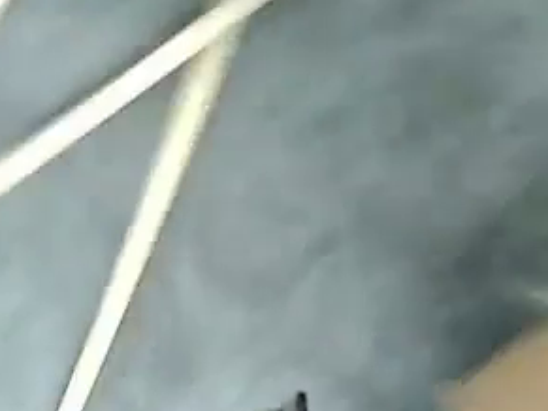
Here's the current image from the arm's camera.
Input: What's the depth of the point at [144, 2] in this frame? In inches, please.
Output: 9.0
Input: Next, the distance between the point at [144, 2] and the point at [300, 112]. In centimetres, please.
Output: 4.7
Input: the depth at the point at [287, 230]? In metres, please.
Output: 0.234
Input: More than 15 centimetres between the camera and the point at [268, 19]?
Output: yes
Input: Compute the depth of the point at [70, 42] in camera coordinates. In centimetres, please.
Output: 23.4
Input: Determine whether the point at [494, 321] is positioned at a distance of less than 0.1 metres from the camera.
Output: no
